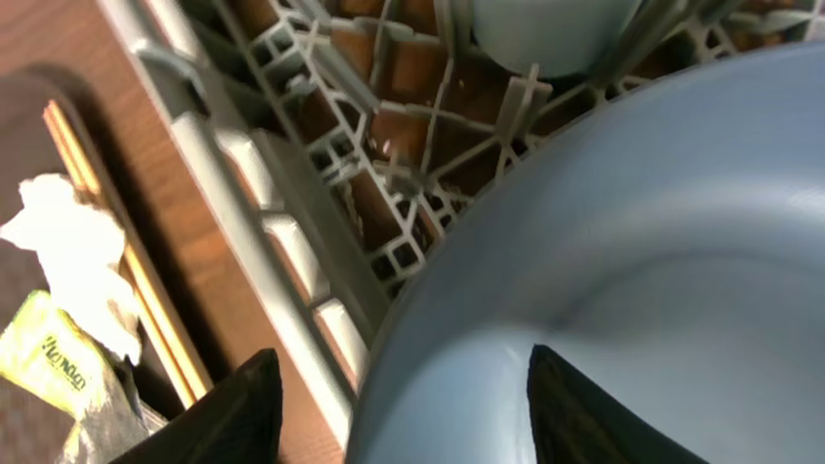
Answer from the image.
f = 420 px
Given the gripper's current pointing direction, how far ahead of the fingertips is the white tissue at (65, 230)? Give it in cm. 15.1 centimeters
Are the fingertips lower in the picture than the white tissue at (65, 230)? yes
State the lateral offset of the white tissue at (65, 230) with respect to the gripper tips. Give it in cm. left 20.6 centimeters
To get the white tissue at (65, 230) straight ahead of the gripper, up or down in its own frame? down
